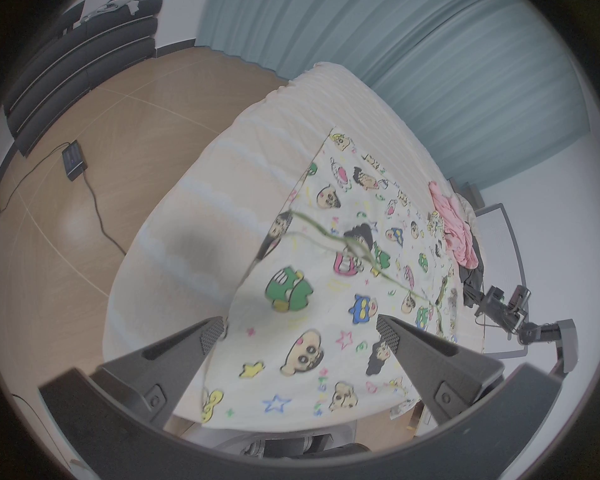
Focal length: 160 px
Less than 100 centimeters between the lens and point x=371, y=112?
yes
Compare the depth of point x=389, y=117 and point x=277, y=163. Which is farther?
point x=389, y=117
Could you figure out which of point x=208, y=305 and point x=202, y=129 is farther away?
point x=202, y=129
Using depth, how far is point x=394, y=255 from point x=323, y=261, in centimetres?
16.4 centimeters
